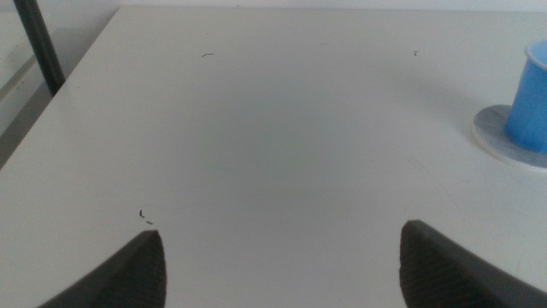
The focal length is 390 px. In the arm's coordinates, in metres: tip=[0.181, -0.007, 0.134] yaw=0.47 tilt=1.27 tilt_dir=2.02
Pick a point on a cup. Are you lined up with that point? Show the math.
Cup: at (526, 121)
Going straight down, the gripper lands: below the image
Gap right in the image ≈ 0.213 m
Gap up in the image ≈ 0.191 m
Image right, in the arm's axes = (cos(yaw), sin(yaw)) = (cos(0.47), sin(0.47)) = (0.892, 0.453)
Image up, in the arm's axes = (-sin(yaw), cos(yaw)) = (-0.453, 0.892)
Move = gap right × image right + gap up × image up = 0.213 × (0.892, 0.453) + 0.191 × (-0.453, 0.892) = (0.103, 0.267) m
New position = tip + move = (0.181, -0.007) + (0.103, 0.267) = (0.284, 0.260) m
Length of the move = √(0.103² + 0.267²) = 0.286 m
Lined up (within 0.02 m)? 0.286 ≥ 0.02, so no
